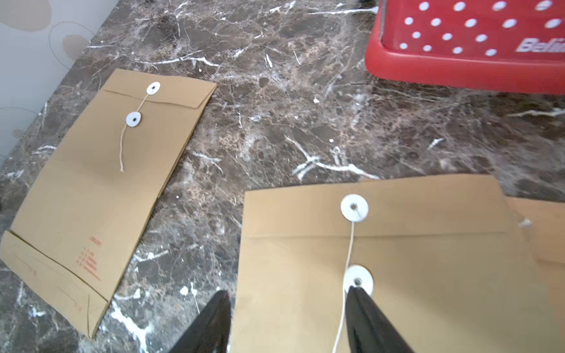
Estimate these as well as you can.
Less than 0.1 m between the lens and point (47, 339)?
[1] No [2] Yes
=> 1
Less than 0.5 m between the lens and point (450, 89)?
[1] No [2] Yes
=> 2
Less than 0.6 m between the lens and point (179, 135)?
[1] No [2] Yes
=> 2
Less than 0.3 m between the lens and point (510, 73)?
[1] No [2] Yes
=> 2
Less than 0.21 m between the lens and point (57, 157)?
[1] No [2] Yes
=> 1
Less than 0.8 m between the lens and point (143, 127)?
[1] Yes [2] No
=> 1
